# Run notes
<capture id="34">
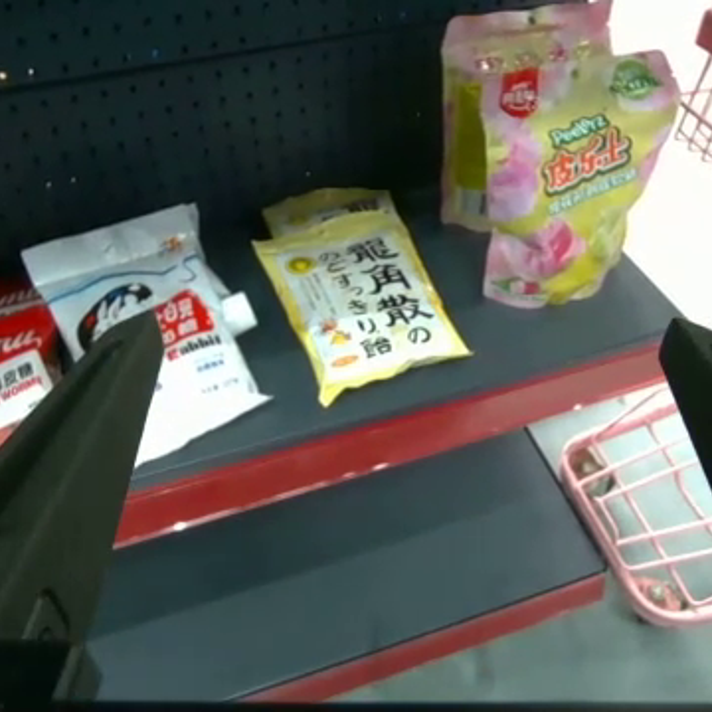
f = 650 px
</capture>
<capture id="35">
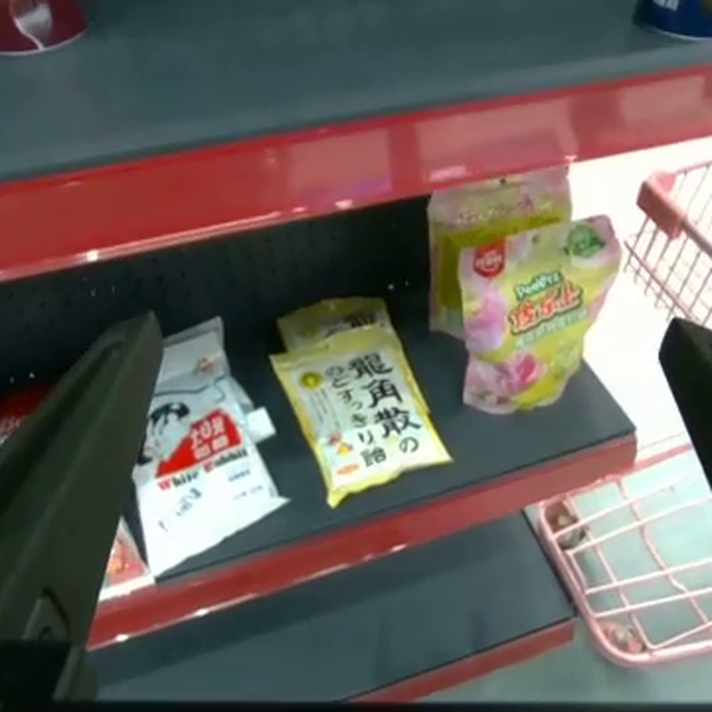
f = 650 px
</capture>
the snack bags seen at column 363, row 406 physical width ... 5.1 in
